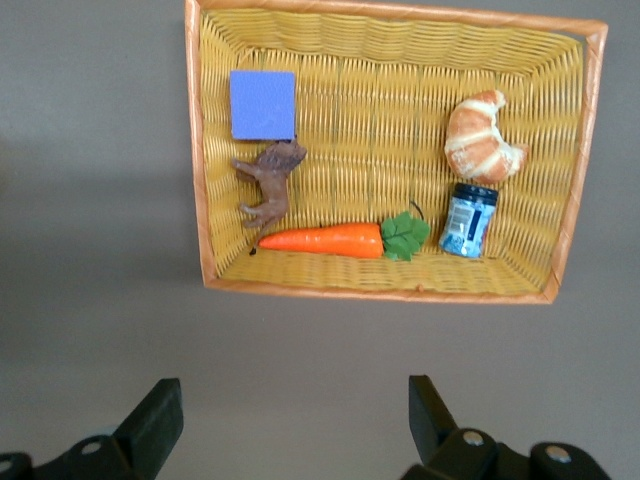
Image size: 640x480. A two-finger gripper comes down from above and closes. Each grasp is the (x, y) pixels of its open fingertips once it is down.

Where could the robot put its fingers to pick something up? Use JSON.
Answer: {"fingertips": [[428, 221], [498, 212]]}

